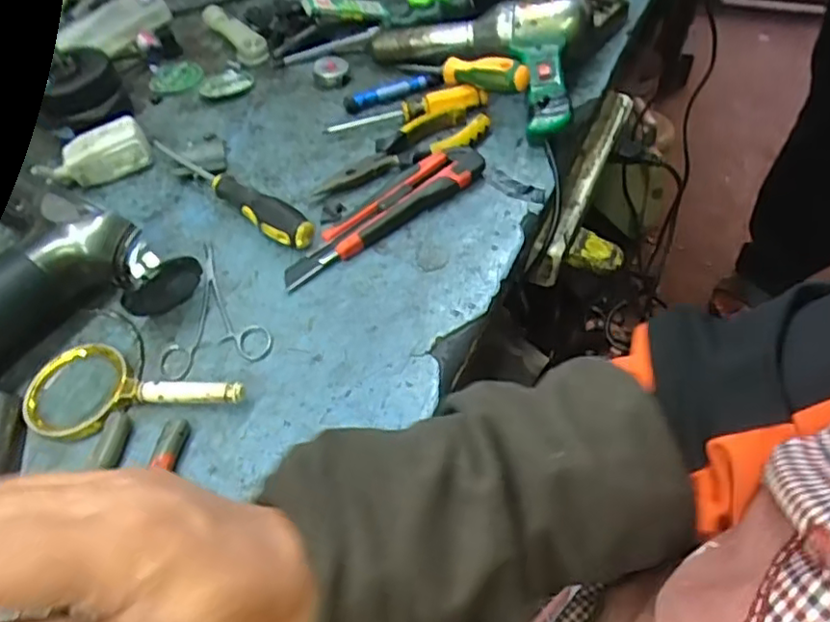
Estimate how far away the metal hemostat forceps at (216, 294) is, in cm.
46.4
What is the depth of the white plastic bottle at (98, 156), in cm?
56.4
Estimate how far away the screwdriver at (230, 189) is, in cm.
52.9
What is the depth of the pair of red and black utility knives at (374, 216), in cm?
50.3
